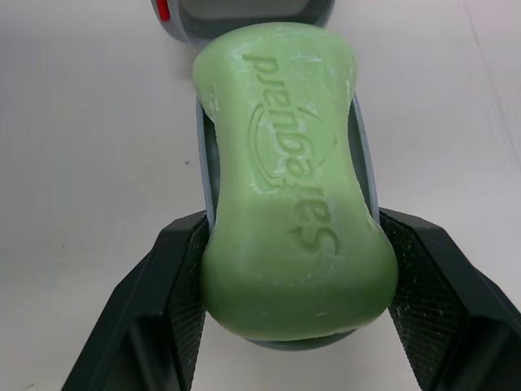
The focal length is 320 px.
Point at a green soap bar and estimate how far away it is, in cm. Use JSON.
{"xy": [299, 266], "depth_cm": 7.0}
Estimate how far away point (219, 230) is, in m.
0.077
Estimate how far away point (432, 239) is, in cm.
7.1
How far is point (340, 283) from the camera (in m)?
0.070
